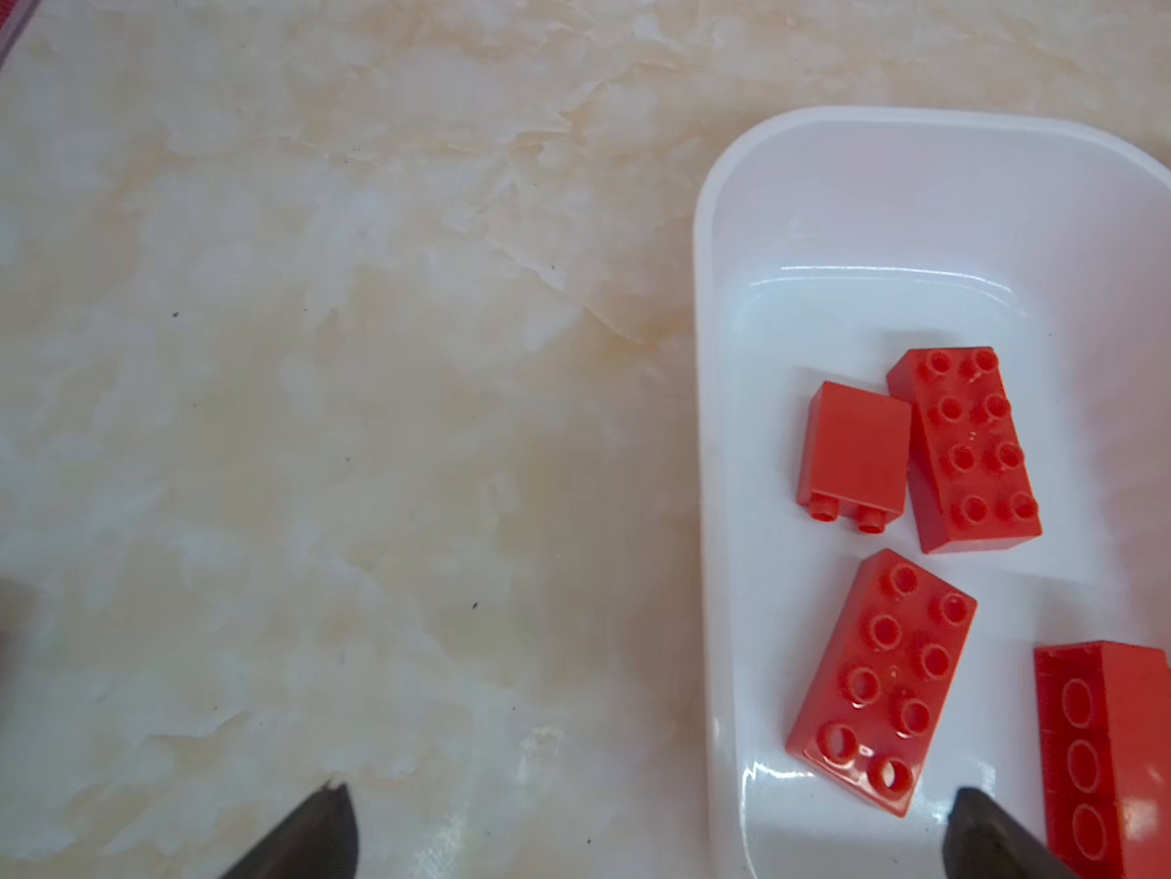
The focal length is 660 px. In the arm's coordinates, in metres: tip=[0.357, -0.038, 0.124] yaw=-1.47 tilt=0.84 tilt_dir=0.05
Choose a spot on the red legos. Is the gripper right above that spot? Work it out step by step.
Red legos: pixel (882, 681)
Spot straight below the gripper: (623, 772)
Gap right in the picture: about 0.076 m
Gap up in the picture: about 0.023 m
Picture right, in the arm's axes = (cos(yaw), sin(yaw)) = (cos(-1.47), sin(-1.47)) = (0.101, -0.995)
Picture up, in the arm's axes = (-sin(yaw), cos(yaw)) = (0.995, 0.101)
Move = gap right * picture right + gap up * picture up = 0.076 * (0.101, -0.995) + 0.023 * (0.995, 0.101) = (0.031, -0.073) m
Goal = tip + move = (0.357, -0.038) + (0.031, -0.073) = (0.388, -0.111) m
Distance to move = sqrt(0.031^2 + (-0.073)^2) = 0.079 m
Lined up (within 0.02 m)? 0.079 >= 0.02, so no
